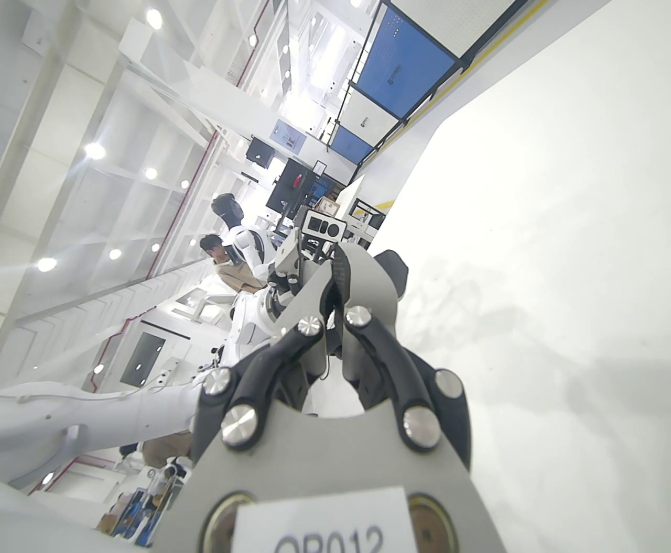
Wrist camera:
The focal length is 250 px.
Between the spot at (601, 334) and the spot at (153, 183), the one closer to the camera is the spot at (601, 334).
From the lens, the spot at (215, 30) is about 4.1 m away.
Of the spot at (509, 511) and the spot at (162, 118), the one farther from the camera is the spot at (162, 118).
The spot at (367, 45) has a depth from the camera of 2.6 m.
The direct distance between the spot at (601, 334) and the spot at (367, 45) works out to 3.5 m.
